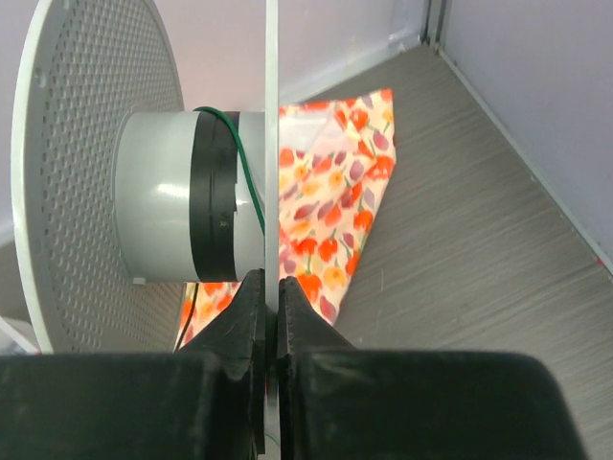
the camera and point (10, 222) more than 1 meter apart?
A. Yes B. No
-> B. No
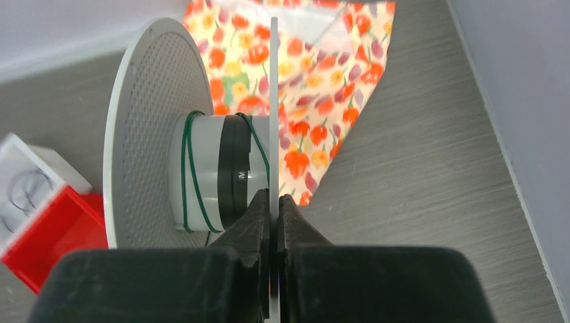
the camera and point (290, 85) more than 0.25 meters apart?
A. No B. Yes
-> B. Yes
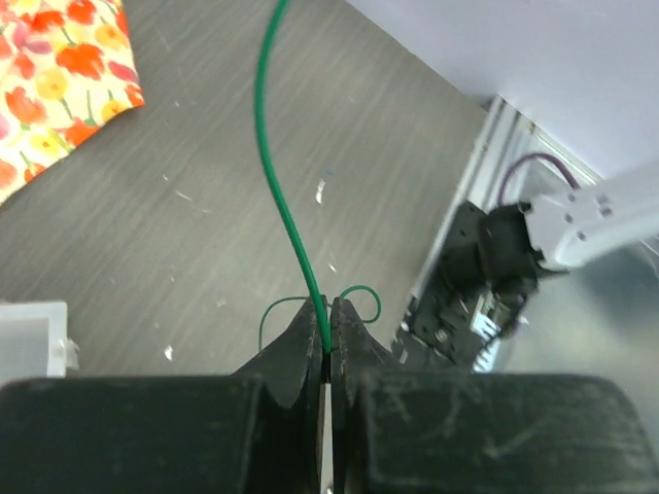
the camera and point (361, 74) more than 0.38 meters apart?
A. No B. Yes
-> B. Yes
